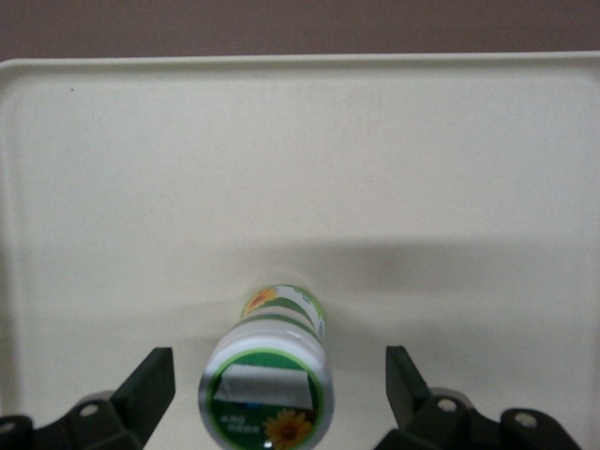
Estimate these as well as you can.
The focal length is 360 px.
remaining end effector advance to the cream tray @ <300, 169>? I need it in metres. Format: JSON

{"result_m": 0.072}

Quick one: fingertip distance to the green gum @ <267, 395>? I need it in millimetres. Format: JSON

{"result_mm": 26}

